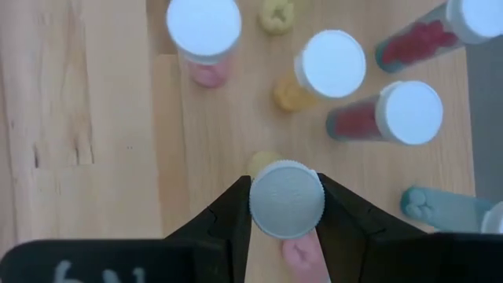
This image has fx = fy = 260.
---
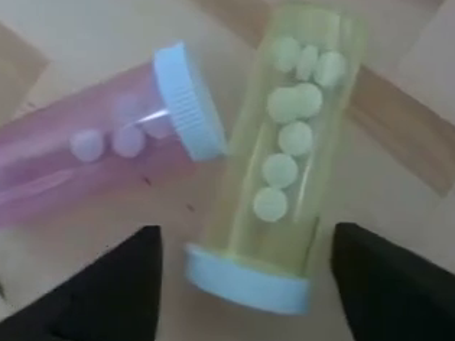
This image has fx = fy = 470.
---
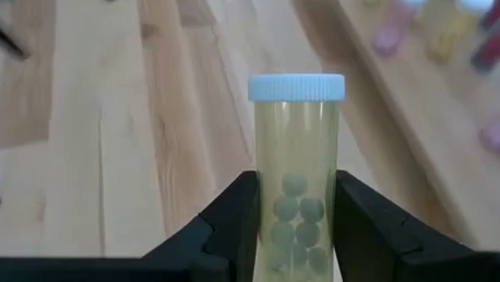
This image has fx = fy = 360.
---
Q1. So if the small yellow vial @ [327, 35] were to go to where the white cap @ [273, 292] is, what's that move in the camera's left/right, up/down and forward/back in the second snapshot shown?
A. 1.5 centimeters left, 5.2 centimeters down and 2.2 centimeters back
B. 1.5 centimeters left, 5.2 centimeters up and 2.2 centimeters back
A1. A

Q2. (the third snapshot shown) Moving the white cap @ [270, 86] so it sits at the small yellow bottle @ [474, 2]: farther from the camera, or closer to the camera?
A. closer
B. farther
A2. B

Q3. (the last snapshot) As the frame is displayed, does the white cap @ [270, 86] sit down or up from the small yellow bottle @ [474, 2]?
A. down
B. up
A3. A

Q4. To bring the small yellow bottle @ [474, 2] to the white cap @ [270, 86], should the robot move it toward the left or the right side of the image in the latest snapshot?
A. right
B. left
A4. B

